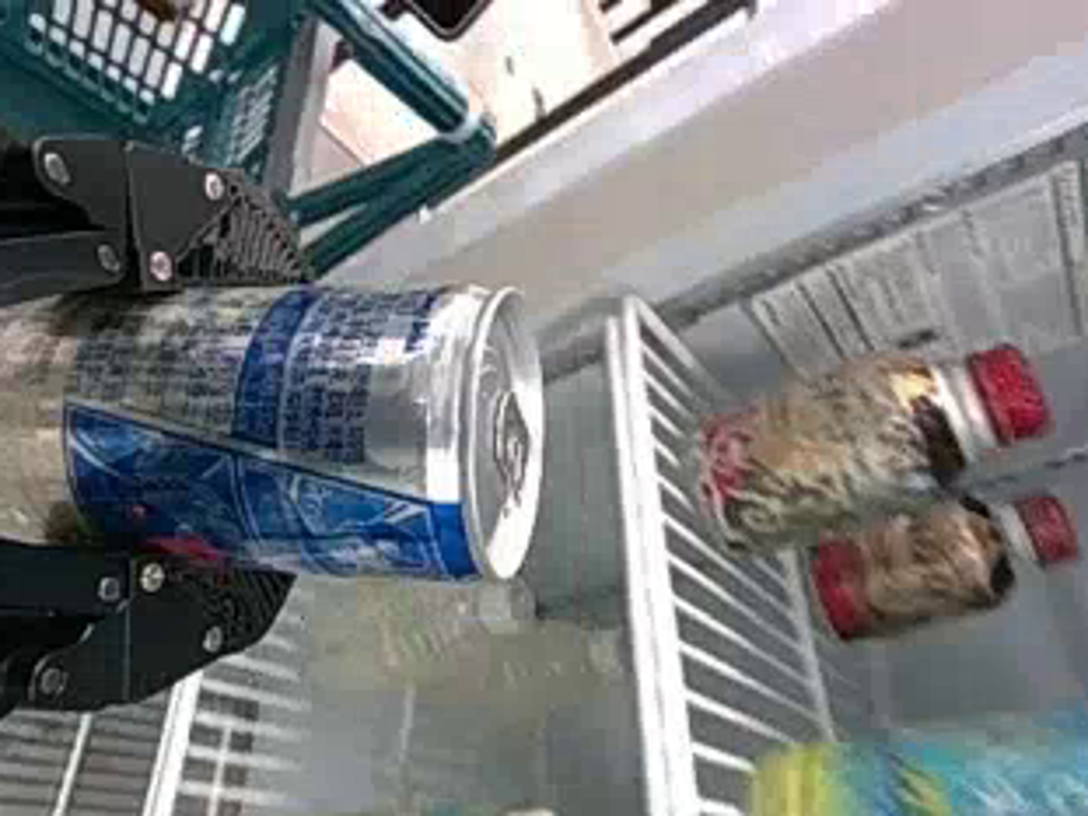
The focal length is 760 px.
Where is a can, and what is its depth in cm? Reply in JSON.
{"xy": [295, 429], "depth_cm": 12.2}
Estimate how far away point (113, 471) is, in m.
0.128
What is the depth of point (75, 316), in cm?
13.6
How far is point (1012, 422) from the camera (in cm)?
27.6
